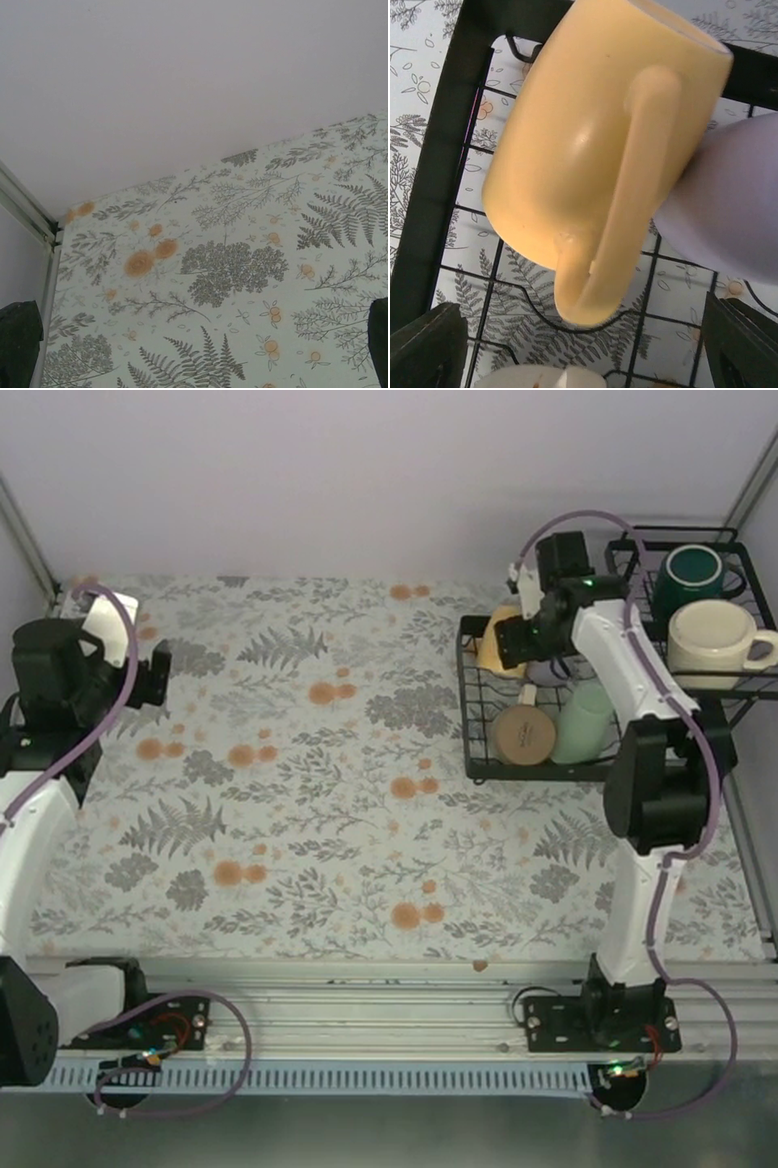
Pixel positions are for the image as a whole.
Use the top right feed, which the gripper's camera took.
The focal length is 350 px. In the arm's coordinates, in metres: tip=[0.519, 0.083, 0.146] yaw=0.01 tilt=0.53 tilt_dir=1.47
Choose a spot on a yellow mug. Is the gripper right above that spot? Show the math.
Yellow mug: at (581, 145)
Spot straight below the gripper: (590, 309)
Gap right in the image: about -0.002 m
Gap up in the image: about 0.053 m
Image right, in the arm's axes = (cos(yaw), sin(yaw)) = (cos(0.01), sin(0.01)) = (1.000, 0.010)
Image up, in the arm's axes = (-sin(yaw), cos(yaw)) = (-0.010, 1.000)
Move = gap right * image right + gap up * image up = -0.002 * (1.000, 0.010) + 0.053 * (-0.010, 1.000) = (-0.003, 0.053) m
New position = tip + move = (0.519, 0.083) + (-0.003, 0.053) = (0.516, 0.136) m
Length of the move = sqrt((-0.003)^2 + 0.053^2) = 0.053 m
Lined up (within 0.02 m)? 0.053 >= 0.02, so no
